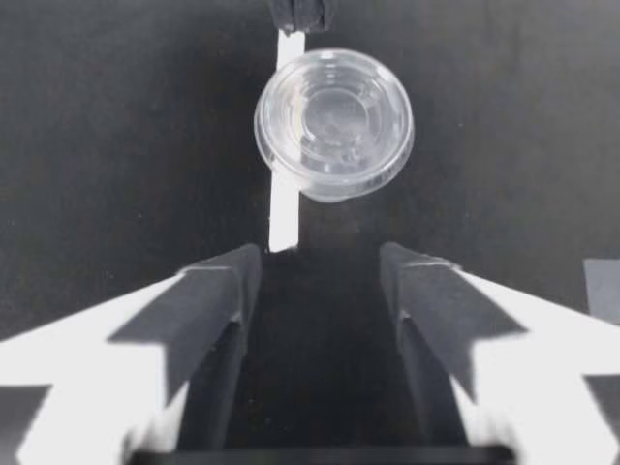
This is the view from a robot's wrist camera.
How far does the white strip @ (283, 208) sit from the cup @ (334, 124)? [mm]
33 millimeters

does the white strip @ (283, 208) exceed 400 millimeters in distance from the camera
No

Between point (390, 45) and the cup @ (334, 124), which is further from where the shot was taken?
Point (390, 45)

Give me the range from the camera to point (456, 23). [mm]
224 millimeters

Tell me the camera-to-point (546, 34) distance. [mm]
224 millimeters

